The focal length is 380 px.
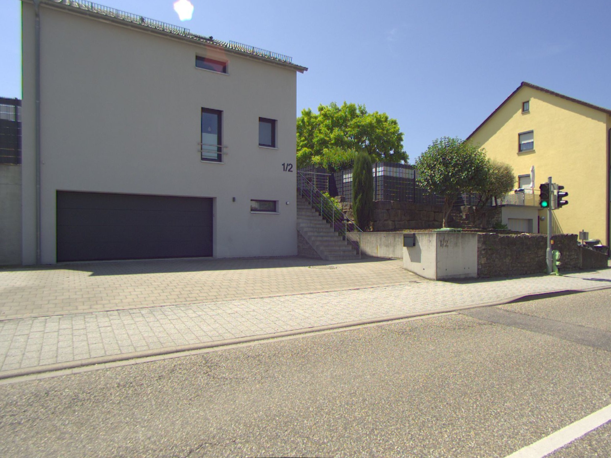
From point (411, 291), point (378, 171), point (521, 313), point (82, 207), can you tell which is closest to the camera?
point (521, 313)

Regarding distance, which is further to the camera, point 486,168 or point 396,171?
point 396,171

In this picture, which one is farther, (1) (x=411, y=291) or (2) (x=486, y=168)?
(2) (x=486, y=168)

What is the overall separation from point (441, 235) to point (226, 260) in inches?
258

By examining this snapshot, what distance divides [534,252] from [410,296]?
8158 millimetres

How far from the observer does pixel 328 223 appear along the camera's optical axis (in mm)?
16371

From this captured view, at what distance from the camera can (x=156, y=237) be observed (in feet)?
42.3

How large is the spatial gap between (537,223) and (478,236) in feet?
51.7

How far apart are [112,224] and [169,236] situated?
6.16 ft

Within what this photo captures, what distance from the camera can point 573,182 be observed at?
22.8 meters

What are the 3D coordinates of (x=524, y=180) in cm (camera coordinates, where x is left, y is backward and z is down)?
(-1434, -2528, -306)

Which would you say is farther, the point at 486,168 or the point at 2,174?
the point at 486,168

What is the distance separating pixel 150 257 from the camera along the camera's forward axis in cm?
1268

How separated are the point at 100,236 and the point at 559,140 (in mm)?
25063

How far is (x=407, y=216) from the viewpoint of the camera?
1740 centimetres

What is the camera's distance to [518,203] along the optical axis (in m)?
21.1

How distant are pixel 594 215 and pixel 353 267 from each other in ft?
61.3

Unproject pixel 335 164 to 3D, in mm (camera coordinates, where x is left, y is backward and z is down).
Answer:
(-1610, -20484, -3343)

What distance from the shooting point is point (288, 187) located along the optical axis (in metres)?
15.2

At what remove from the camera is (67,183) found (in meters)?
11.0

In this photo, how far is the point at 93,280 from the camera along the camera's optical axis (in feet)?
25.0

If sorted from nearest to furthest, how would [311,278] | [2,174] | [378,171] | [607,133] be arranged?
[311,278], [2,174], [378,171], [607,133]

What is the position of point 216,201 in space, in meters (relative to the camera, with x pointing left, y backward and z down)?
(3.25, -13.59, -0.96)
